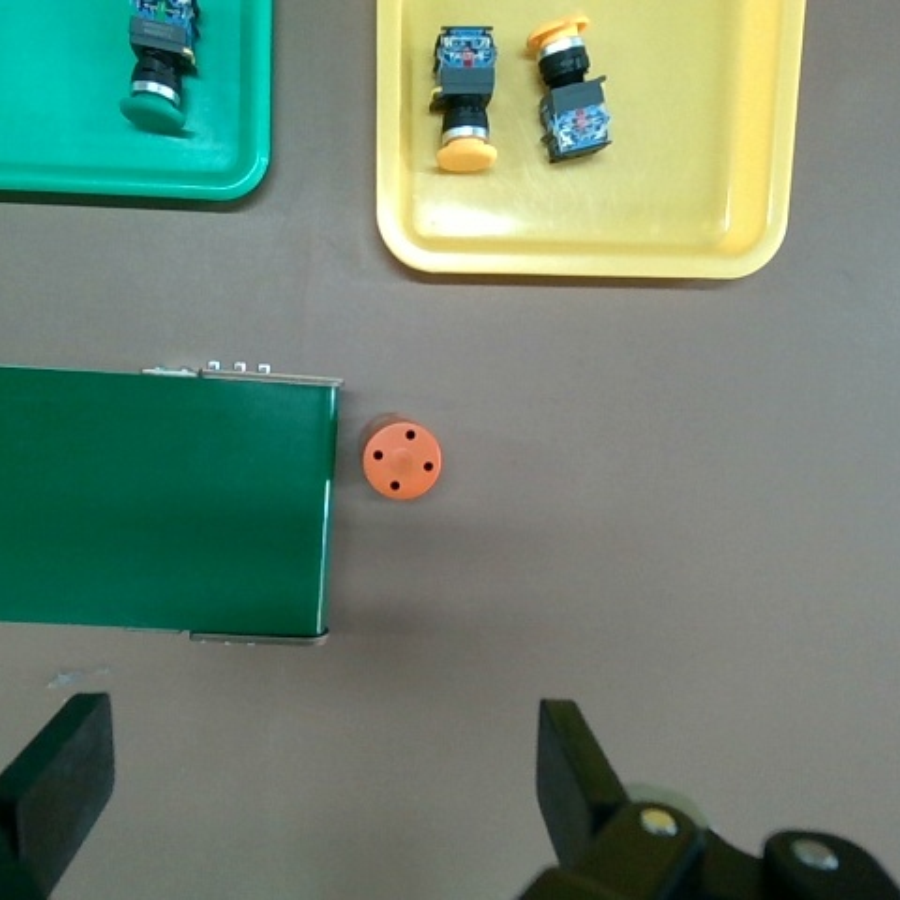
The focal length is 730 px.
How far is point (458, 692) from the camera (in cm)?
52.0
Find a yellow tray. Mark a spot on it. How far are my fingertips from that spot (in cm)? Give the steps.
Where the fingertips would meet: at (331, 717), depth ≈ 16.4 cm
Yellow tray: at (685, 197), depth ≈ 48.3 cm
Forward = object depth - fingertip depth = 48.3 - 16.4 = 31.9 cm
Right of the fingertips ≈ 21.6 cm
Down from the fingertips ≈ -23.1 cm
Distance = √(forward² + right² + down²) = √(31.9² + 21.6² + (-23.1)²) = 44.9 cm
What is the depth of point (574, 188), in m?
0.479
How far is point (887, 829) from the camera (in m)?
0.556
